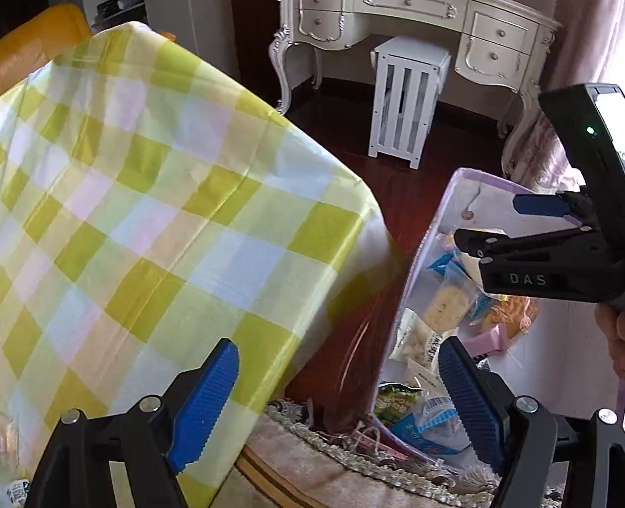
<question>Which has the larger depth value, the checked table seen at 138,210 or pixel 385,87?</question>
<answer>pixel 385,87</answer>
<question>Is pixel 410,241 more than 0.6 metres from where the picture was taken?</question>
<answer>yes</answer>
